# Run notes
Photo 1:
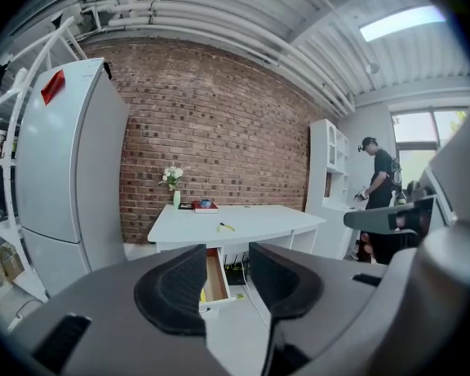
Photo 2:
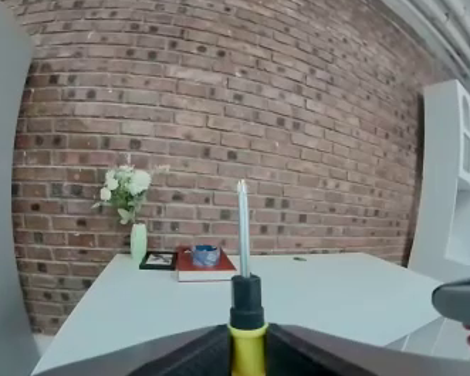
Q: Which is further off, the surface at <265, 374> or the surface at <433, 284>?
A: surface at <433, 284>
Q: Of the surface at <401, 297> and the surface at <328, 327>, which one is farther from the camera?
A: surface at <401, 297>
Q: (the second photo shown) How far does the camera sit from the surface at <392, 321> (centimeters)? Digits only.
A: 36.9
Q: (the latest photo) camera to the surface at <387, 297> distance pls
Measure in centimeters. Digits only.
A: 49.7
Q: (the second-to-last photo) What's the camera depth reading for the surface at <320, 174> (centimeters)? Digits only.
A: 144.5
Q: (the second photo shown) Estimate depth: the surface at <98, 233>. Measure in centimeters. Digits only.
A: 68.5
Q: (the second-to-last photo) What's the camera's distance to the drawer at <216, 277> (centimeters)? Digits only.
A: 55.4
